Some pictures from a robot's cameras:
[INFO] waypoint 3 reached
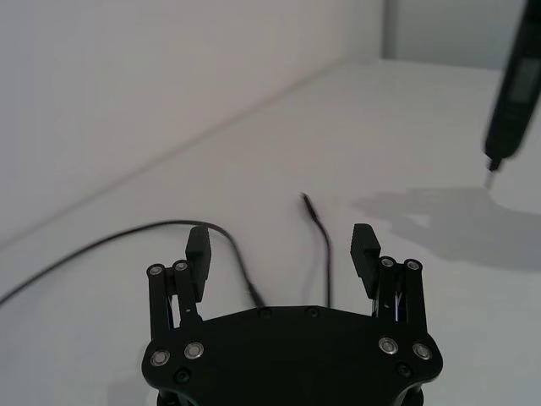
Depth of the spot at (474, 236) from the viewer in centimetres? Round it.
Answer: 29 cm
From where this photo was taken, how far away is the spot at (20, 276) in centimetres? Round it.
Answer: 29 cm
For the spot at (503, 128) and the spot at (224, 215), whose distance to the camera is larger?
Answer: the spot at (224, 215)
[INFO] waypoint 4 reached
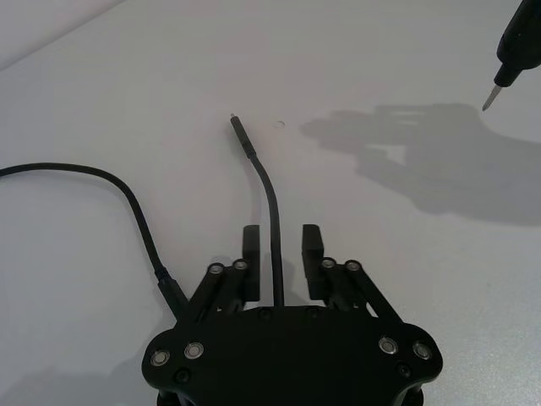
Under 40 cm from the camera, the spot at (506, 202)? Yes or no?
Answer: yes
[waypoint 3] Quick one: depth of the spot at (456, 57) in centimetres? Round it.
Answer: 69 cm
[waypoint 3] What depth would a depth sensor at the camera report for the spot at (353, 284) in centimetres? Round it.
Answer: 25 cm
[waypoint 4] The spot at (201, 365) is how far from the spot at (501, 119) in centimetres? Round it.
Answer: 28 cm
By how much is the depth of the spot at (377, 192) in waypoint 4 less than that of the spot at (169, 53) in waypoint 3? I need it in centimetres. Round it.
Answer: 20 cm
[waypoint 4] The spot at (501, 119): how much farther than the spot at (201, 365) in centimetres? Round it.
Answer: 17 cm
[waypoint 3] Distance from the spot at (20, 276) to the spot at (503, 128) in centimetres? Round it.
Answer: 41 cm
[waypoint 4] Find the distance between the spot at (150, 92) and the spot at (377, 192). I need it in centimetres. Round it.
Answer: 18 cm
